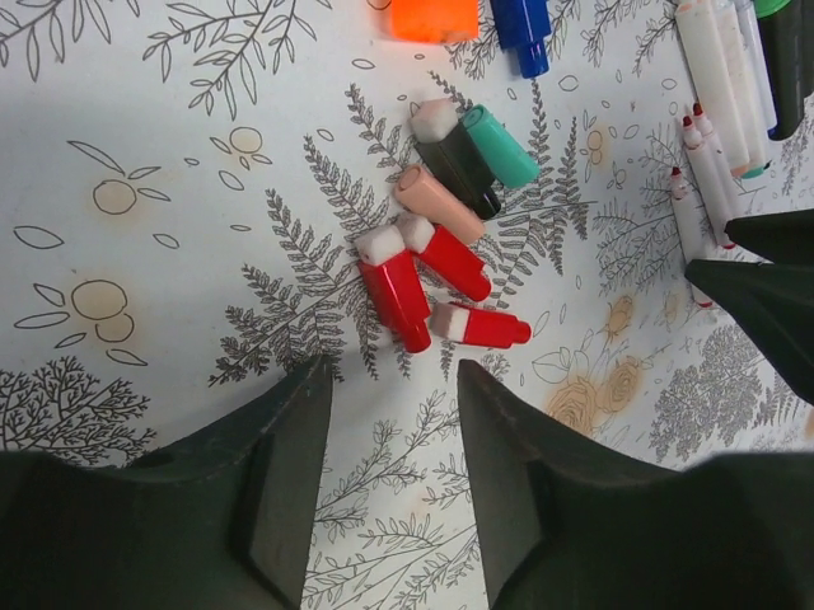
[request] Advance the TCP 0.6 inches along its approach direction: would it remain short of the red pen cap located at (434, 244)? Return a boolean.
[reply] True
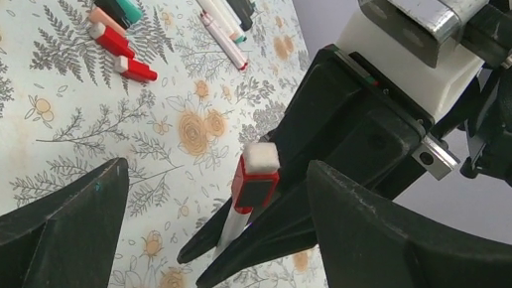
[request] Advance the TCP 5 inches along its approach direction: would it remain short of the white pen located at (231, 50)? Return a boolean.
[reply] True
